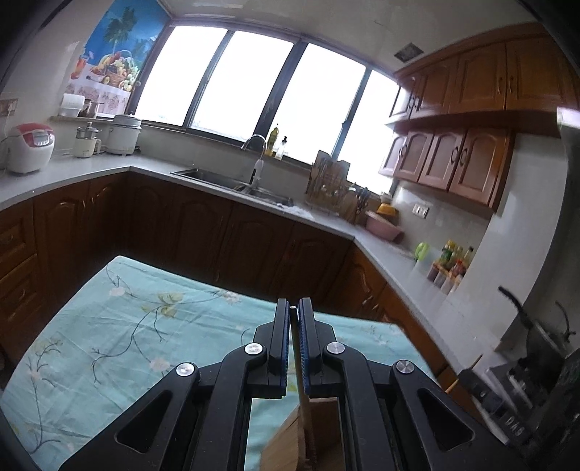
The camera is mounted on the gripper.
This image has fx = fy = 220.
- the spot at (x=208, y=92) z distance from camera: 58.6 in
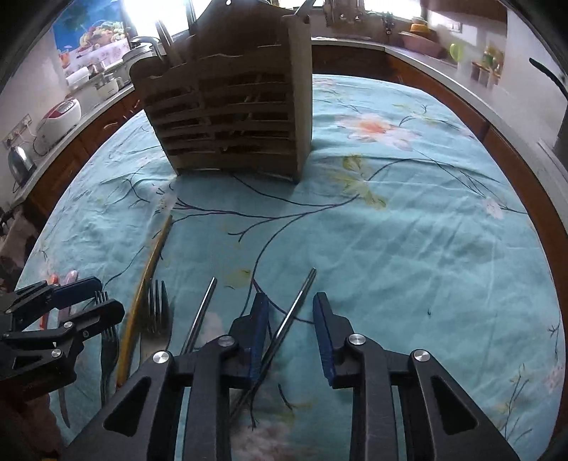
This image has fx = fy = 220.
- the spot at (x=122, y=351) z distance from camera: 4.2 in
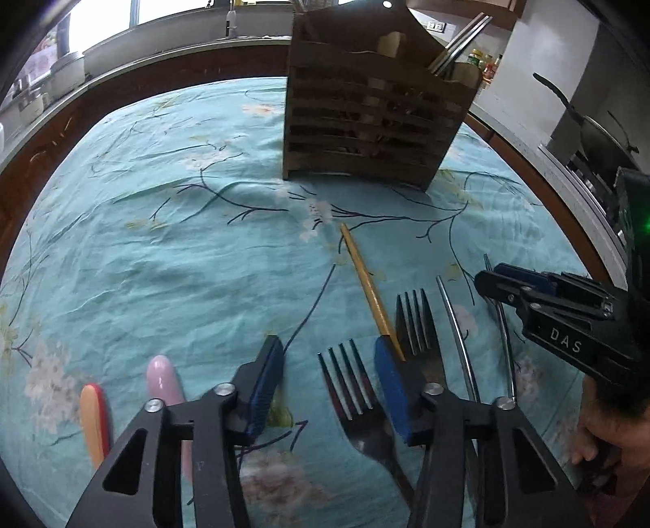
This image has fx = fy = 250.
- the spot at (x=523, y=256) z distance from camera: 8.1 in
